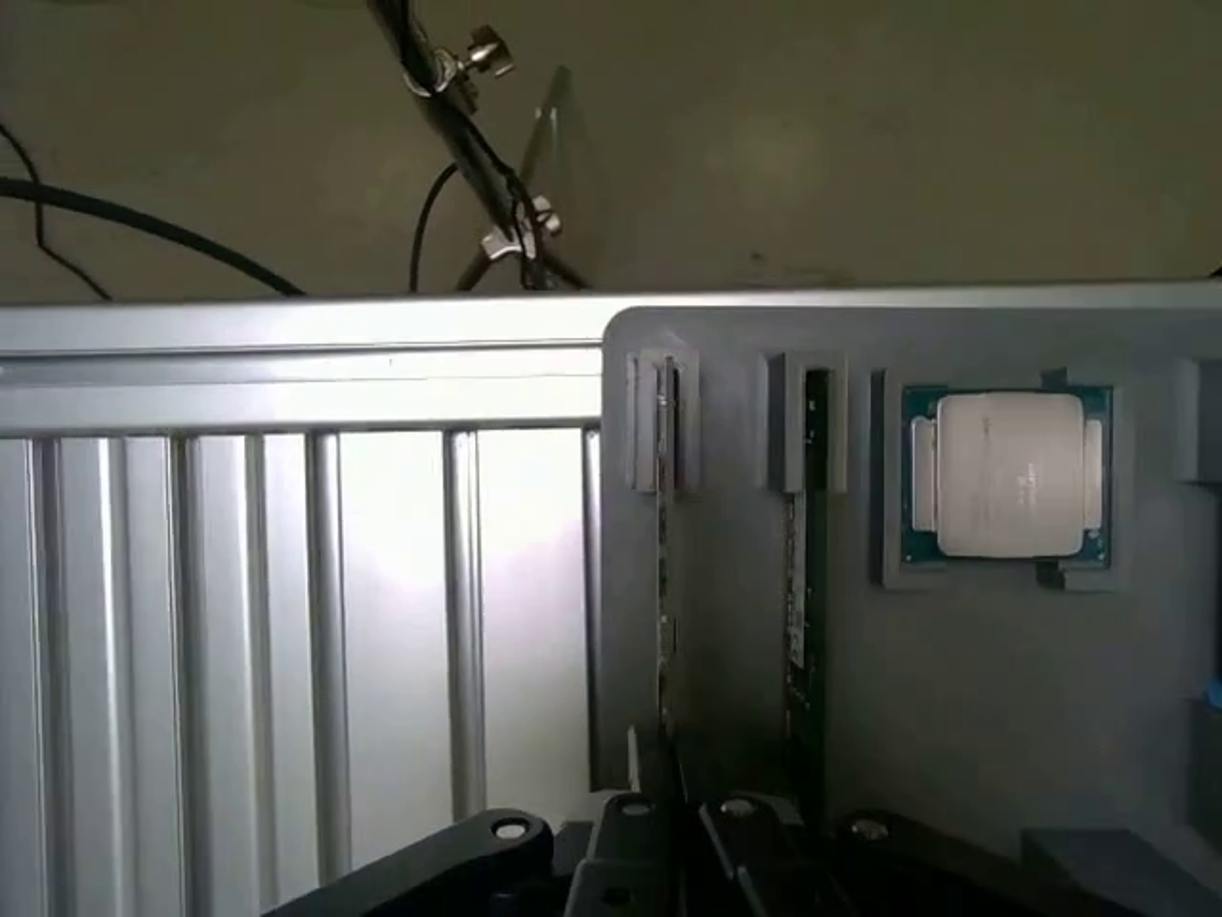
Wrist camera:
estimated depth of the grey tray: 0.205 metres
the square metal-capped chip real width: 0.052 metres
the desk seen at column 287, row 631 z-depth: 0.216 metres
